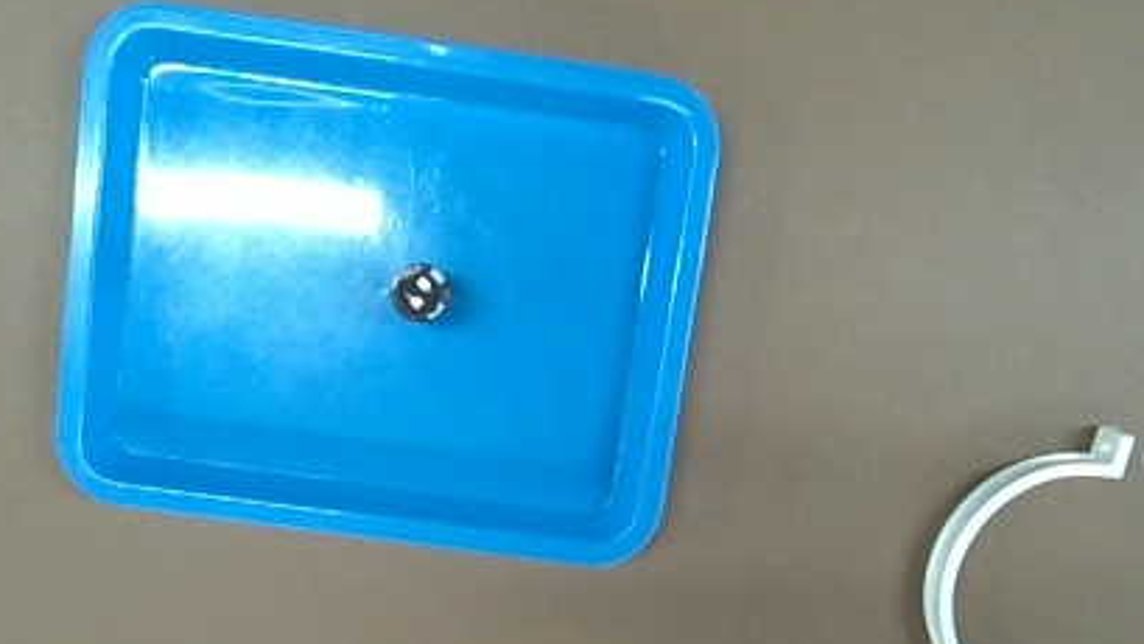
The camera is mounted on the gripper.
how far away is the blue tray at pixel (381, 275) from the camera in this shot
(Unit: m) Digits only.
0.602
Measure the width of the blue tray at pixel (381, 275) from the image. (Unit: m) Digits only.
0.331
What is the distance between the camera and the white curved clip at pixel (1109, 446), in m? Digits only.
0.613
